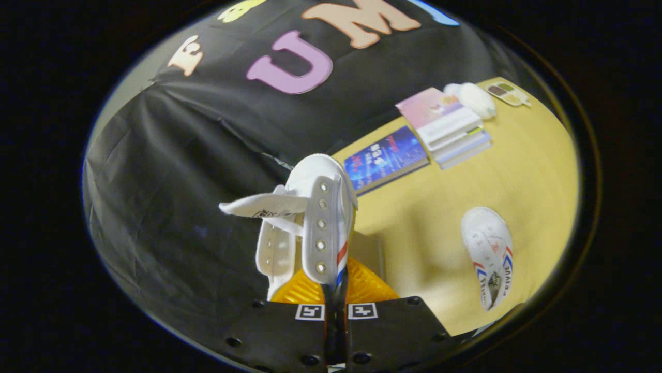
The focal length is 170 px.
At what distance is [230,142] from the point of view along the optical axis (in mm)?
685

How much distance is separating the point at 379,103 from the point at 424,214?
1.733ft

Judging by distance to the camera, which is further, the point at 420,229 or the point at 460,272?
the point at 420,229

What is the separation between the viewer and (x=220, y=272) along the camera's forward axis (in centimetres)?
46.8

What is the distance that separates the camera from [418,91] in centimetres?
49.0

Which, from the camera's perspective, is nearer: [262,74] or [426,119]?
[426,119]

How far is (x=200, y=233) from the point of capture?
47.2 cm

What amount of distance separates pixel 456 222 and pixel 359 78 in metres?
0.612

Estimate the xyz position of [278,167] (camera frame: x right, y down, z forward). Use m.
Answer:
(-0.303, -0.157, 0.865)

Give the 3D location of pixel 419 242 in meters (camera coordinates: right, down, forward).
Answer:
(0.177, 0.118, 0.313)

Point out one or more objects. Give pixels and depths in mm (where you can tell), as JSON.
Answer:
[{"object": "blue book", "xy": [385, 158], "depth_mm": 464}, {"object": "white shoe", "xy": [315, 223], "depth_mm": 112}, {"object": "small palette-like tray", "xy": [507, 93]}, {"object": "worktop", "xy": [528, 176]}]

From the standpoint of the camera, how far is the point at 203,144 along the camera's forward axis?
0.579 meters

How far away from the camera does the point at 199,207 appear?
50.4cm

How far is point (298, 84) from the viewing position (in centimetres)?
52.7

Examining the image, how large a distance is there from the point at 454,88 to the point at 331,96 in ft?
1.524

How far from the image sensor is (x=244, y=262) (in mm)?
562

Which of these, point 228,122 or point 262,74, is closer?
point 262,74

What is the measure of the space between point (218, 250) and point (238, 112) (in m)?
0.702
